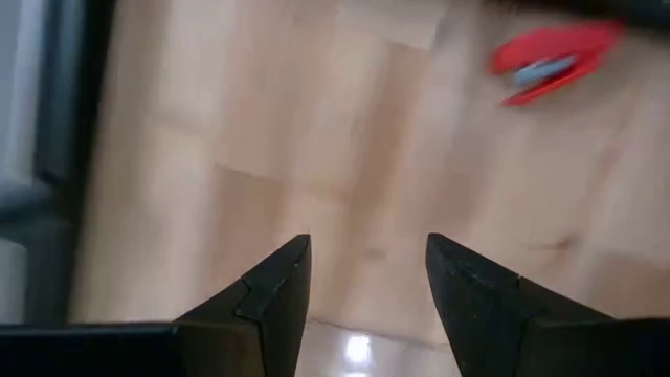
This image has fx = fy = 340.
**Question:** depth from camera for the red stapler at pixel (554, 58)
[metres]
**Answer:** 0.13 metres

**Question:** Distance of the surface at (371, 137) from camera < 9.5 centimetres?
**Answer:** No

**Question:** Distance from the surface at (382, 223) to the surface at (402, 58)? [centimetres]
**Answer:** 8 centimetres

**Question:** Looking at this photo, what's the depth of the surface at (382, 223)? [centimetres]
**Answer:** 16 centimetres

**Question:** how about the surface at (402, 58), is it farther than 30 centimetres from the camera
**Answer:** No

